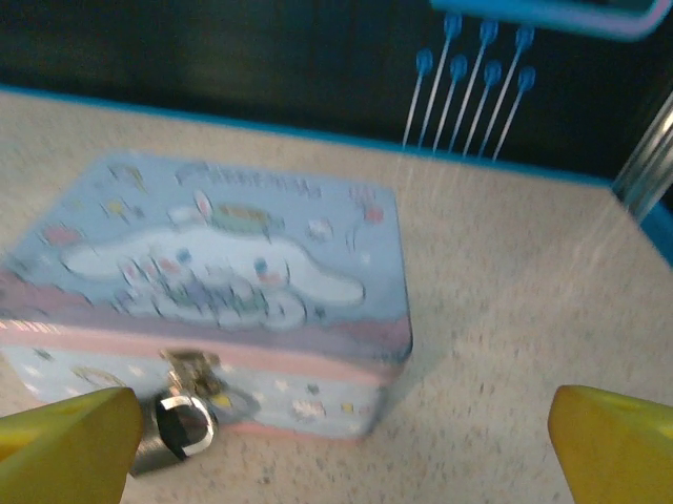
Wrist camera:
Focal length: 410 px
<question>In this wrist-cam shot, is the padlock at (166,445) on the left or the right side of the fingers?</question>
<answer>left</answer>
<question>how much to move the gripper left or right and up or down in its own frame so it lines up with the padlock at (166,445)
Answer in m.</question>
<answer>left 0.07 and down 0.07</answer>
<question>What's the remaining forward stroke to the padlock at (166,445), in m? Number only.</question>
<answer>0.05</answer>
